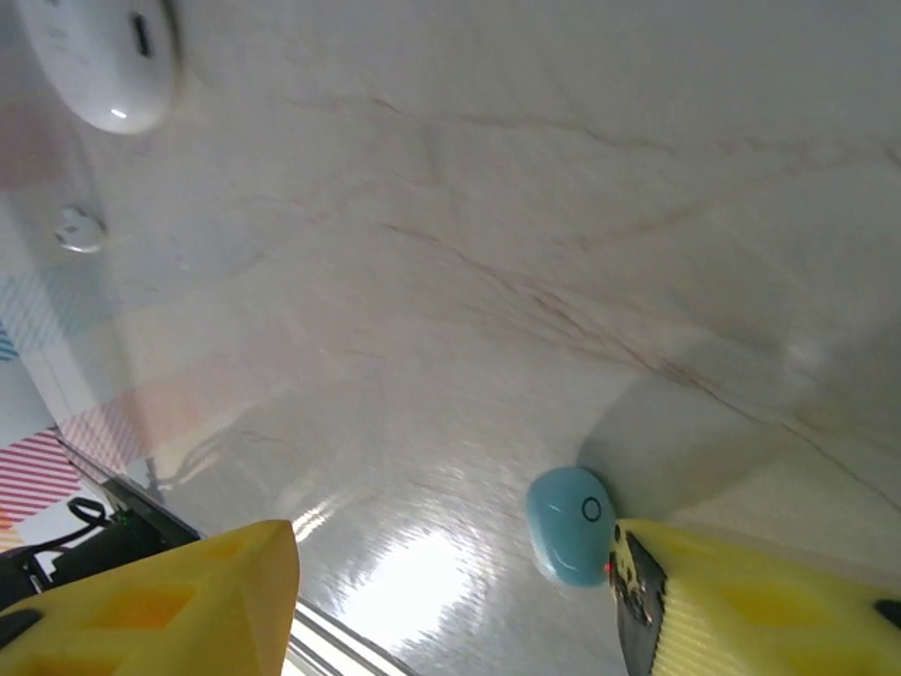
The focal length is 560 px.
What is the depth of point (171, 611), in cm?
7.1
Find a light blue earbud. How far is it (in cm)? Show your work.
Position in the image: (568, 503)
Opposite edges: (571, 468), (571, 585)
Apparent span = 585 - 468 = 117 px
Actual span ~ 2.1 cm
Distance = focal length * actual span / apparent span = 560 * 2.1 / 117 = 10.1 cm
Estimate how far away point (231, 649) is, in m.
0.067
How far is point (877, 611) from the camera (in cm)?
6.1
